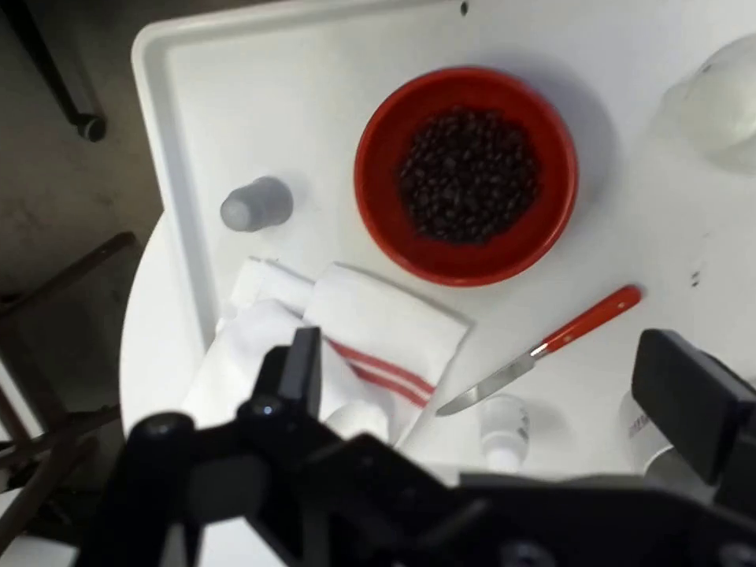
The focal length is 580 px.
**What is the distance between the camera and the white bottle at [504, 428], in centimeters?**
50.2

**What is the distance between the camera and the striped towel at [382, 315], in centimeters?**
53.0

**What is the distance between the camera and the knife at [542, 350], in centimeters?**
50.5

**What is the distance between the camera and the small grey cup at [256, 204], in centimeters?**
48.2

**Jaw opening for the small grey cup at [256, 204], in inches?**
1.5

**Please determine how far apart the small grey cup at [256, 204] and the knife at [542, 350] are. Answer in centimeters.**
27.6

